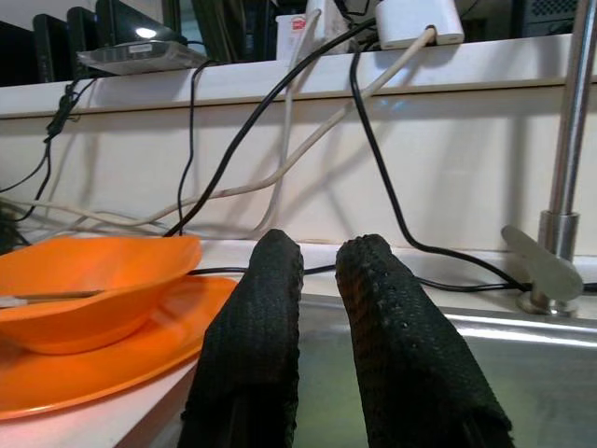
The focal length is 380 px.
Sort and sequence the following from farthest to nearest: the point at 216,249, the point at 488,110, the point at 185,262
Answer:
the point at 216,249, the point at 488,110, the point at 185,262

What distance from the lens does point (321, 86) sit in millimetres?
379

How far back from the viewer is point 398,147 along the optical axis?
1.301 ft

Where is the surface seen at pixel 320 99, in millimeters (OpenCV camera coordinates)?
(25, -131, 403)

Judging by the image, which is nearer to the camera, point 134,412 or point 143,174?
point 134,412

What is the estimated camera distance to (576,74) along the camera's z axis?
0.290m

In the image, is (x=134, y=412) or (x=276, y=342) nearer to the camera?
(x=276, y=342)

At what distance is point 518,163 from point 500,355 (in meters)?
0.186

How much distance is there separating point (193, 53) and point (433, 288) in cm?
36.1

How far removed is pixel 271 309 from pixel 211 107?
1.369ft

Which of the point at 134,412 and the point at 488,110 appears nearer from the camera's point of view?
the point at 134,412

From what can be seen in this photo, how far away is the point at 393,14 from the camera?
33.1cm

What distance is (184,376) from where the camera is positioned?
0.839 ft

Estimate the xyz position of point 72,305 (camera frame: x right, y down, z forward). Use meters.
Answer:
(-0.135, 0.051, 0.223)

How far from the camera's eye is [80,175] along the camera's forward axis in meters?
0.519

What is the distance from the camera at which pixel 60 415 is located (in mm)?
222

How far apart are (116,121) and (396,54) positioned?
14.29 inches

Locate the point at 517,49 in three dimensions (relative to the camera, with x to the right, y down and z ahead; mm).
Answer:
(194, -152, 328)

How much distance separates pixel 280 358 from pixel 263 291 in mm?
15

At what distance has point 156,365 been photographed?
0.258 meters

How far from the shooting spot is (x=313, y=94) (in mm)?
387

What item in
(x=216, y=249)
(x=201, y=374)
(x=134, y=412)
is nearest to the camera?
(x=201, y=374)

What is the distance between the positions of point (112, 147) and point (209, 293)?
266 mm
